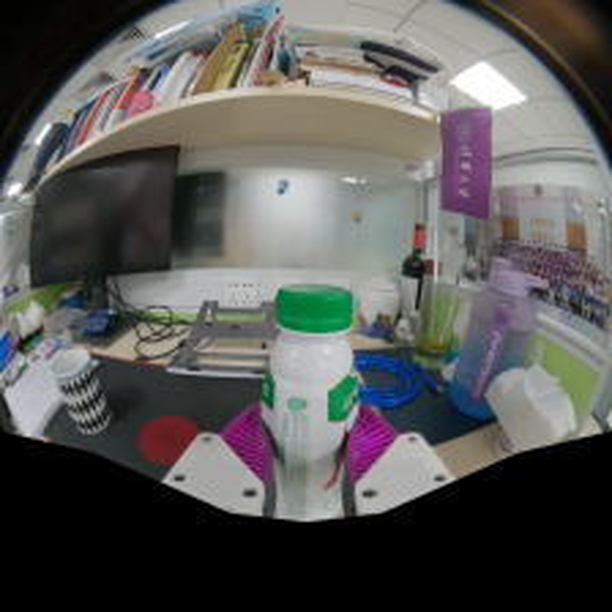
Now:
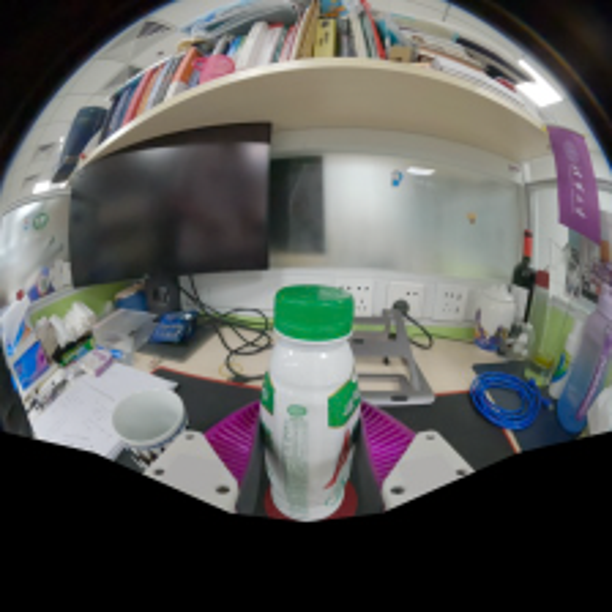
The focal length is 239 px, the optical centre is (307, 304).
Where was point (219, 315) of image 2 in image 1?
[137, 312]
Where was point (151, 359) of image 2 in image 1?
[84, 346]
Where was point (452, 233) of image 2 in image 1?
[335, 233]
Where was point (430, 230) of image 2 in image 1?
[312, 231]
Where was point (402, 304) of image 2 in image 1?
hidden
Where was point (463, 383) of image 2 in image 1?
hidden
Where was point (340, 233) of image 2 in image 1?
[231, 238]
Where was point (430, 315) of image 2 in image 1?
hidden
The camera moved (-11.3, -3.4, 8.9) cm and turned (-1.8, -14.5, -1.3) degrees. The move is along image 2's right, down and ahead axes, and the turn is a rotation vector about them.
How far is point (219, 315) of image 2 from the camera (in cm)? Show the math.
Match in image 1: (137, 312)
Lens distortion: too large to triangulate
Estimated depth ≈ 57.3 cm
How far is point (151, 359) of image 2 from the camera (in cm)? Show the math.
Match in image 1: (84, 346)
Lens distortion: too large to triangulate
Estimated depth ≈ 40.4 cm
